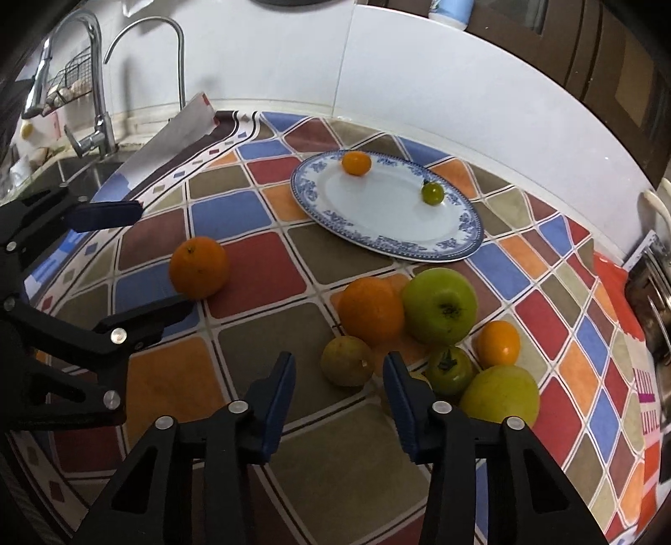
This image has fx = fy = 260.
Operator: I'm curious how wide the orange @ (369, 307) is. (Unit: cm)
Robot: 3.6cm
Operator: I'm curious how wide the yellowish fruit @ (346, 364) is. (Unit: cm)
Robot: 2.7cm
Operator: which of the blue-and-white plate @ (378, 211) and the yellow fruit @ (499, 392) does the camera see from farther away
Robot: the blue-and-white plate
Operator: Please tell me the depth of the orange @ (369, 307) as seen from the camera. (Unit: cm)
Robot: 13.9cm
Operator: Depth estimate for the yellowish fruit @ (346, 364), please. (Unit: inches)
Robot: 4.9in
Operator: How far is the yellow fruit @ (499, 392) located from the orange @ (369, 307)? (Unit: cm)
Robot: 8.6cm
